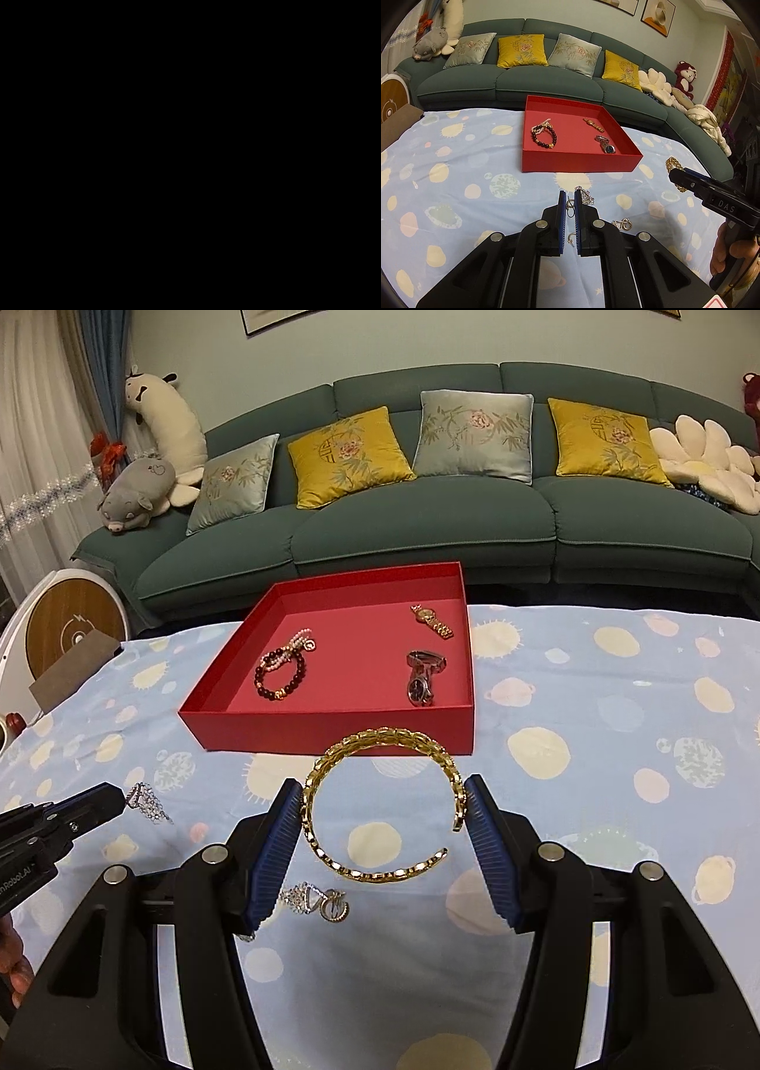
Q: Is the tabletop at (451, 189) out past 8 centimeters from the camera? Return JSON.
A: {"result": true}
Q: How far apart are point (488, 111) and the tabletop at (451, 189) in real space, point to point (centimeters)? Return JSON.
A: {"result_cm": 25.9}
Q: Camera distance of point (488, 111) (centimeters)? Return JSON.
A: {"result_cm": 35.3}
